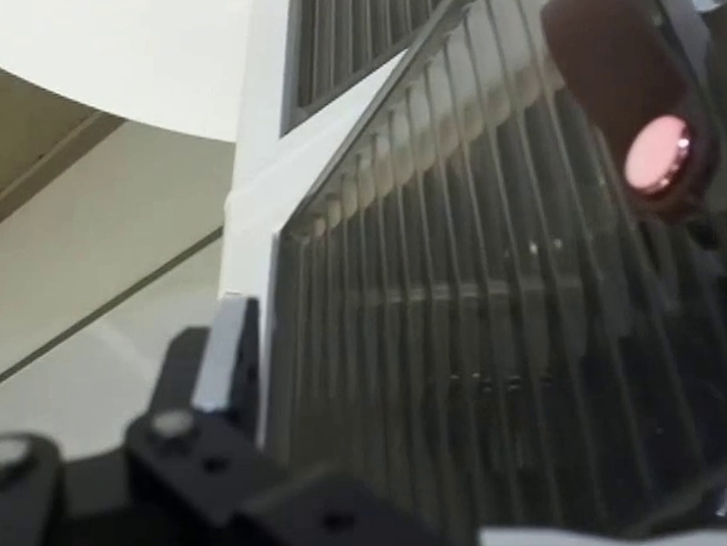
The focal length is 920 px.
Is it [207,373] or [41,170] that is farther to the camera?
[41,170]

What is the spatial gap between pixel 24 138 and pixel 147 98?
1122 millimetres

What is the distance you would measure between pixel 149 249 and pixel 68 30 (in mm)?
608

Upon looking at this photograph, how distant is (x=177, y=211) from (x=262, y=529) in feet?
3.984

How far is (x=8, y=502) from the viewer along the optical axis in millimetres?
101

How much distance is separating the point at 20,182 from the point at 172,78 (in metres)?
1.198

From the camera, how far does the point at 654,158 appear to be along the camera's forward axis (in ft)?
0.566

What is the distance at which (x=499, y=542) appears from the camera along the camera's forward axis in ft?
0.342

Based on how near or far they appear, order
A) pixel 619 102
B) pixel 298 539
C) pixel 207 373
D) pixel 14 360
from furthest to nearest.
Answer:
1. pixel 14 360
2. pixel 619 102
3. pixel 207 373
4. pixel 298 539

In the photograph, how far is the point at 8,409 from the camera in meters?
1.307

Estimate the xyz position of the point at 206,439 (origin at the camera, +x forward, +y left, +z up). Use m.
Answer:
(0.115, 0.020, -0.021)

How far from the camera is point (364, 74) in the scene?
1.361ft

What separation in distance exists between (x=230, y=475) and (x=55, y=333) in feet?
4.260

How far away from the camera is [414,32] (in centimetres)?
40.8

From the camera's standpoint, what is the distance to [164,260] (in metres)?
1.215

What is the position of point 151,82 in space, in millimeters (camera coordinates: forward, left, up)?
(724, 170, 152)

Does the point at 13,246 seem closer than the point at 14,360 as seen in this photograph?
No

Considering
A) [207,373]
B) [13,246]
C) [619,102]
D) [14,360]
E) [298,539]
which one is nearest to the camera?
[298,539]

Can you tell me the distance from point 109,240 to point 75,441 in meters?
0.374

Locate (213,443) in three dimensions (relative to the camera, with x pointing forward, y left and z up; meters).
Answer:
(0.114, 0.019, -0.021)

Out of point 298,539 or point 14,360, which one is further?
point 14,360

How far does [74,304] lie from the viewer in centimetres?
134.4

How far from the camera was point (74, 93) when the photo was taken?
28.65 inches
